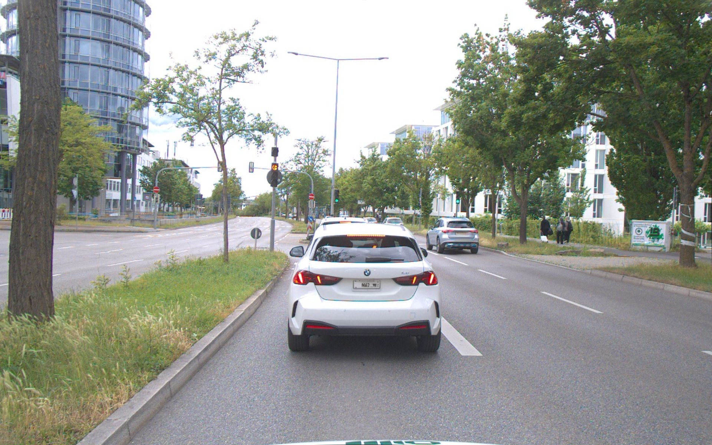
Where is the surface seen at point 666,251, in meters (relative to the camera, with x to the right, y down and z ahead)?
(14.95, 1.52, 29.41)

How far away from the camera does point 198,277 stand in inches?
508

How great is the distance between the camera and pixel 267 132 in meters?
16.0

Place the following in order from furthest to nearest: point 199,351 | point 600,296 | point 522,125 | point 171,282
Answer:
point 522,125, point 600,296, point 171,282, point 199,351

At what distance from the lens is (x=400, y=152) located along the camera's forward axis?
63.2 meters

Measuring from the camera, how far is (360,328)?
6.47 metres

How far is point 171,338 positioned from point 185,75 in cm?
1091

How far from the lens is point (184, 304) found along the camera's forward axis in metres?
8.97

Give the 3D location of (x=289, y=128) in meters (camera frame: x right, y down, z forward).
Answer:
(-1.98, -2.34, 16.30)

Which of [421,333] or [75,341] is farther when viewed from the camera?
[421,333]

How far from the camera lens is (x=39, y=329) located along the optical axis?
5577 mm

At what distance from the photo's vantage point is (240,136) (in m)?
15.4

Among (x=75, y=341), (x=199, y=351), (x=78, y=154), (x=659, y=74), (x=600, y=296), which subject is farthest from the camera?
(x=78, y=154)

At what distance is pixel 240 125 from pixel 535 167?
67.9ft

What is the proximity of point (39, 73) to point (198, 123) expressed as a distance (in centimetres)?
905

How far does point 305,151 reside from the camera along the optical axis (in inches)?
3136

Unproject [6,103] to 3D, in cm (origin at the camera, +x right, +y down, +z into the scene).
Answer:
(-4091, -1267, 6892)

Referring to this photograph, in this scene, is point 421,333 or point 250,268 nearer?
point 421,333

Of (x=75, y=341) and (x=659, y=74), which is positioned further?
(x=659, y=74)

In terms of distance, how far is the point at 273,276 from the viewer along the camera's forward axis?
14426 millimetres

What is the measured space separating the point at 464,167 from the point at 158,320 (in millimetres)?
35814

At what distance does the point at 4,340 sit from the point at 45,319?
1178 millimetres

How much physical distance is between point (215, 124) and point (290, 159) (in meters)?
63.8
